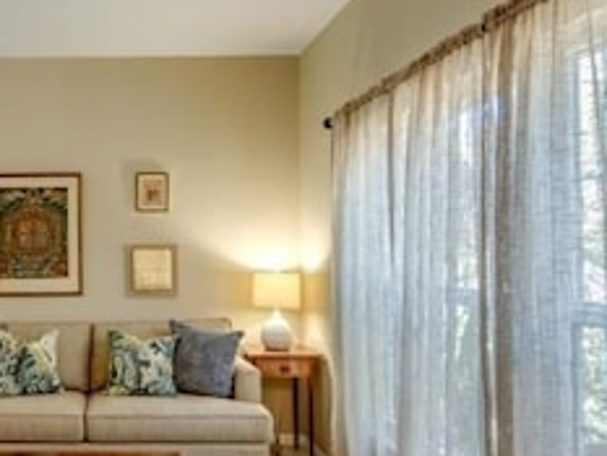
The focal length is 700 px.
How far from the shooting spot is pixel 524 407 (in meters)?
2.18

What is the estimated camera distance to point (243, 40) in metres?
4.41

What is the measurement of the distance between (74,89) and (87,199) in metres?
0.75

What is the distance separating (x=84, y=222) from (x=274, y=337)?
1438 mm

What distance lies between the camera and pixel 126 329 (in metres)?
4.22

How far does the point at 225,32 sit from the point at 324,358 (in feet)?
6.69

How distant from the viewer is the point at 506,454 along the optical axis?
2.27m

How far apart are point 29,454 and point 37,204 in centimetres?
194

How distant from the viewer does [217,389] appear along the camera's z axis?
394 centimetres

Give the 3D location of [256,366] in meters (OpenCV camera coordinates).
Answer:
(-0.32, 0.82, 4.22)

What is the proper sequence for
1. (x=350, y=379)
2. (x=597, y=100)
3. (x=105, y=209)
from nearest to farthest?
(x=597, y=100) → (x=350, y=379) → (x=105, y=209)

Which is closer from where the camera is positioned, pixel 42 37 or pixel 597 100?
pixel 597 100

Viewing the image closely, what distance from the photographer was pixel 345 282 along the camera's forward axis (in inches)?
151

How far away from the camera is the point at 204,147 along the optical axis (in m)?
4.68

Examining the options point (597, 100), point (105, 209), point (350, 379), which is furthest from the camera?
point (105, 209)

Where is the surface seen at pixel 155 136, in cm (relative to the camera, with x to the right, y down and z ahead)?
(-102, -62, 459)

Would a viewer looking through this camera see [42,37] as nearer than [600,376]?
No

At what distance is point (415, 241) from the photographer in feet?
9.62

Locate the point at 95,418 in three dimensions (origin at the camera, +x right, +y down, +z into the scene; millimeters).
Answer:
(-1090, 996, 3480)

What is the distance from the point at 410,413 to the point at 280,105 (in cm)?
245

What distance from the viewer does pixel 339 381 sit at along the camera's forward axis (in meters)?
3.96

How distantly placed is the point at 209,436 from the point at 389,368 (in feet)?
3.32

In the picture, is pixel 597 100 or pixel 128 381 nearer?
pixel 597 100
